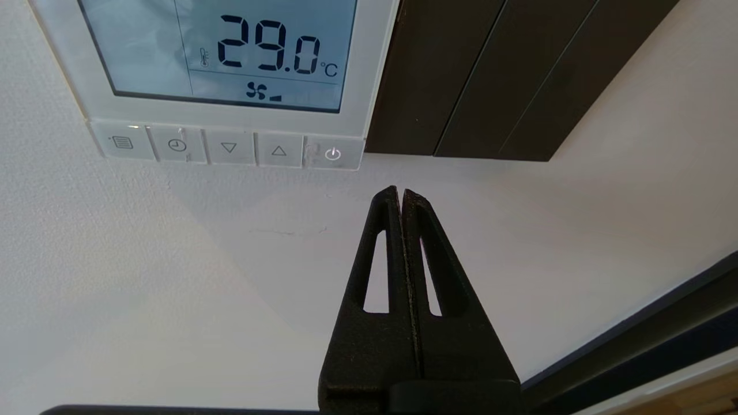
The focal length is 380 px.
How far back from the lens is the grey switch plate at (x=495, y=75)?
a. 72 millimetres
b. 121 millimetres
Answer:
b
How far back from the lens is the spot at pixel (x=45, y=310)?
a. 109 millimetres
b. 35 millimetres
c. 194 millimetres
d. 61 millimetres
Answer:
c
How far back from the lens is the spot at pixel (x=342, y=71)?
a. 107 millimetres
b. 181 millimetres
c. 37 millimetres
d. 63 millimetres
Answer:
a
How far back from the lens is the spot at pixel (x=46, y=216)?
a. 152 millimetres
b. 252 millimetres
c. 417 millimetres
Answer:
a
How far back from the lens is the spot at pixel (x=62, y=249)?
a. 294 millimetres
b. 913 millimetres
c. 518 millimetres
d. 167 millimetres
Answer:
d
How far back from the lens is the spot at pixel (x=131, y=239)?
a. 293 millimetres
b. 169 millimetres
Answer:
b
